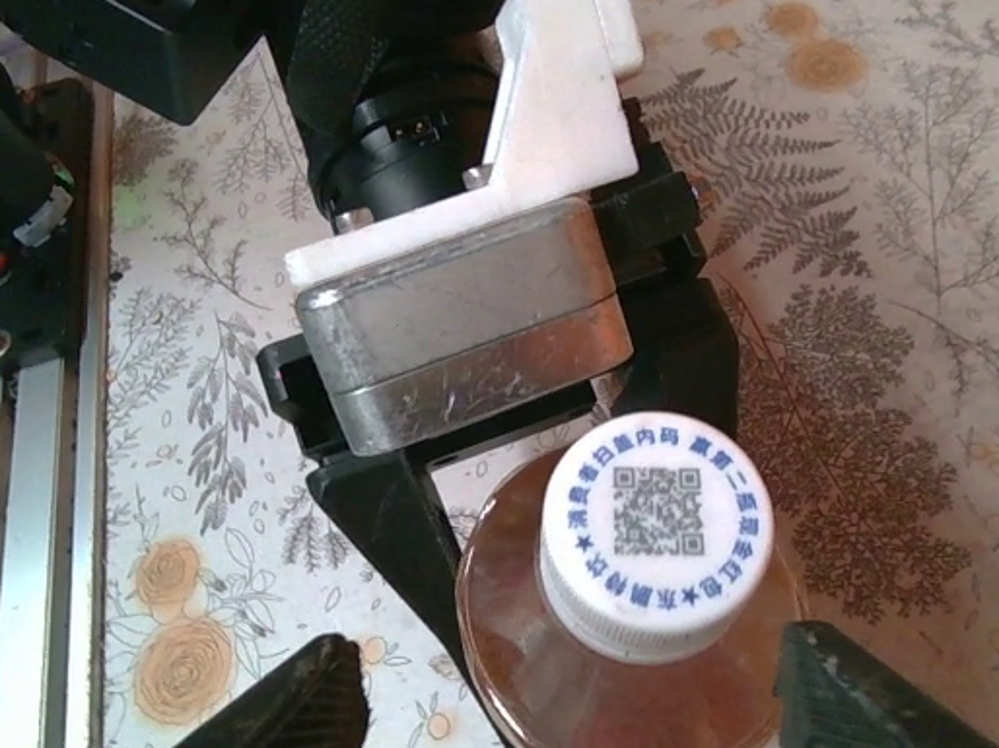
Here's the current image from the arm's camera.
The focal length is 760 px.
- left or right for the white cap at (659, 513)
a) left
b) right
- b)
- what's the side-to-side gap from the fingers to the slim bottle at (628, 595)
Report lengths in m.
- 0.006 m to the right.
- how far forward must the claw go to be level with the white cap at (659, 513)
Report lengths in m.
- 0.006 m.
